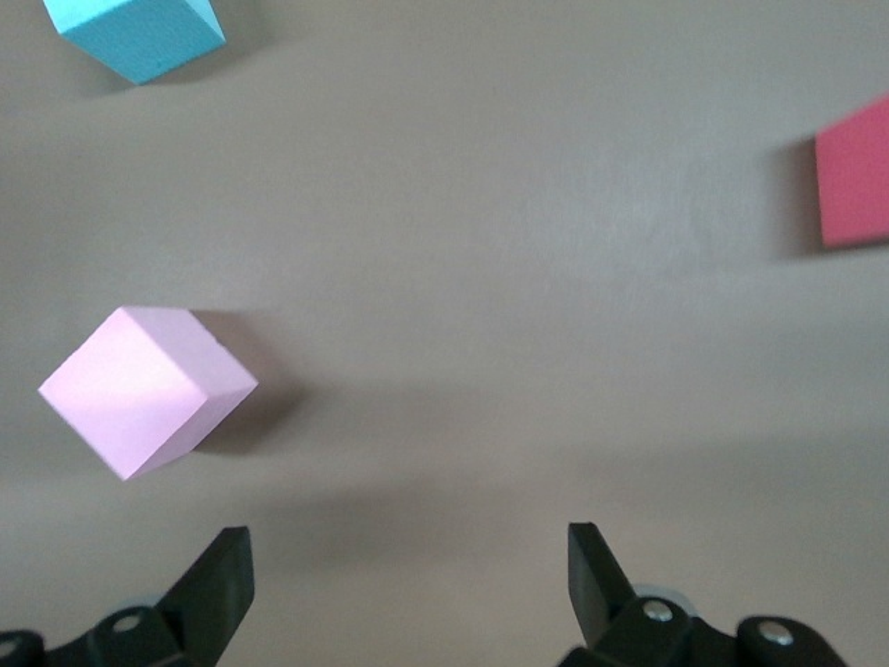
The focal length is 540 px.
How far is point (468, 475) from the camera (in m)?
0.305
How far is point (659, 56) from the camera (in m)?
0.288
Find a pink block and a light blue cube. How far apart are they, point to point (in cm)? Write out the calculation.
Pink block: pixel (149, 382), depth: about 25.2 cm
Light blue cube: pixel (143, 38), depth: about 27.4 cm
Gap across the image: about 17.6 cm
Depth gap = 27.4 - 25.2 = 2.2 cm
Total distance = sqrt(gap across the image^2 + depth gap^2) = sqrt(17.6^2 + 2.2^2) = 17.7 cm
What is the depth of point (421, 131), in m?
0.299
